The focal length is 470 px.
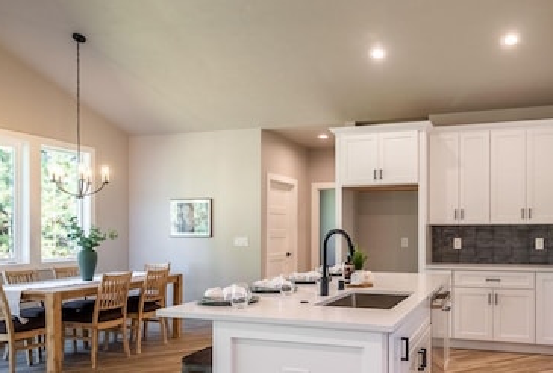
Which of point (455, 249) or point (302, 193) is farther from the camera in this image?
point (302, 193)

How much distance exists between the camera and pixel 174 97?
6.46 m

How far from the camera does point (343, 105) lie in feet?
19.3

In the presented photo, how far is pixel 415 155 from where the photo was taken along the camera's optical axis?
514 centimetres

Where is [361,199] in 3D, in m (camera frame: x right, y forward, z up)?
(1.17, 6.22, -0.18)

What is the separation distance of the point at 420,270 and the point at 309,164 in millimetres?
3544

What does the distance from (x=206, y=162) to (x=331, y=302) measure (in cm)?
490

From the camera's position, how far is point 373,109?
5.82 m

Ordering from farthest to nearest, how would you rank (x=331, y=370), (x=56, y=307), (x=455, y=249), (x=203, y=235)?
1. (x=203, y=235)
2. (x=455, y=249)
3. (x=56, y=307)
4. (x=331, y=370)

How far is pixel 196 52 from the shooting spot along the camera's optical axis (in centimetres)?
556

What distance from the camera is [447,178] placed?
201 inches

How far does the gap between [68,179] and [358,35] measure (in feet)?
14.5

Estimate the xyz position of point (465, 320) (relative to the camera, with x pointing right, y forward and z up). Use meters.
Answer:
(2.03, 4.64, -1.44)

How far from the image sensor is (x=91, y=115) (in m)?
7.16

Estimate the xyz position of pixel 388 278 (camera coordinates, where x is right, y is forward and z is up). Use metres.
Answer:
(0.87, 3.46, -0.71)

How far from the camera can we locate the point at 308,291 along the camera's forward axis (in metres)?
2.82

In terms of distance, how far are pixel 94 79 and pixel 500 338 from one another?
18.9ft

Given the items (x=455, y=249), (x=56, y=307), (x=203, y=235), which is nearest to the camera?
(x=56, y=307)

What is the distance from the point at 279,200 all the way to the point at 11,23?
3739 millimetres

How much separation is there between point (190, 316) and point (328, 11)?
342 cm

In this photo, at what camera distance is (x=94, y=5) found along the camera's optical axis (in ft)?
17.0

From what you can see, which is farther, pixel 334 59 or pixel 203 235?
pixel 203 235
